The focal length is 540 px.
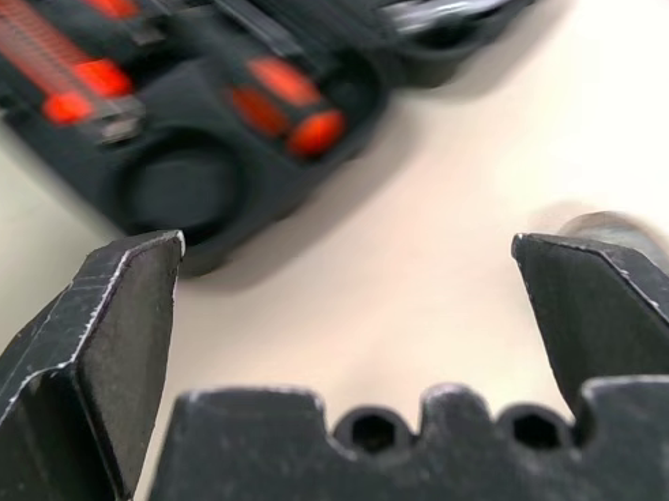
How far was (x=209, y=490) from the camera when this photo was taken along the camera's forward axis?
0.045 metres

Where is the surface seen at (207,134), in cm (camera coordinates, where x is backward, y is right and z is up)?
(-22.0, -5.2, 4.8)

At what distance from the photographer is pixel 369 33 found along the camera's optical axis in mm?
247

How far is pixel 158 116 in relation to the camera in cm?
22.1

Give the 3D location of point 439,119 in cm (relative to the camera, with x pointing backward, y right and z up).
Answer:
(-24.5, 4.7, 6.0)

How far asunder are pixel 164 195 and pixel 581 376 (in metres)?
0.167

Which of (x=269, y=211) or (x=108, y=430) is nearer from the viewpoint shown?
(x=108, y=430)

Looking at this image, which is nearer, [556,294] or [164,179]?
[556,294]

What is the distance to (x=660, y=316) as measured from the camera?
6.6 centimetres

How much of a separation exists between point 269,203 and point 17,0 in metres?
0.162

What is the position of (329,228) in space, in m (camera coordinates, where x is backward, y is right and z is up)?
(-0.220, -0.002, 0.009)

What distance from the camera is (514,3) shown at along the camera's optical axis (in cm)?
25.7

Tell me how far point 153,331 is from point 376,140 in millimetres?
176

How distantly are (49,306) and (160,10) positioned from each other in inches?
8.73

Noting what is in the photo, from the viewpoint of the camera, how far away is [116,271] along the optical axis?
7.1 cm

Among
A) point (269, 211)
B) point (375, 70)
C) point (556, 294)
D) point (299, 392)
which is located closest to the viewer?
point (299, 392)

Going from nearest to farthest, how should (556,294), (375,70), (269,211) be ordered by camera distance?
(556,294), (269,211), (375,70)

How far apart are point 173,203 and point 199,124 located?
37mm

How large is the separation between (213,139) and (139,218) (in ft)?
0.145

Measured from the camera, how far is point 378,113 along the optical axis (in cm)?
22.3

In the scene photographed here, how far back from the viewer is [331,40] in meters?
0.243

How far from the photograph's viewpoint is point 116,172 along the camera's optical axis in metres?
0.210

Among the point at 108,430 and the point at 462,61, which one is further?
the point at 462,61
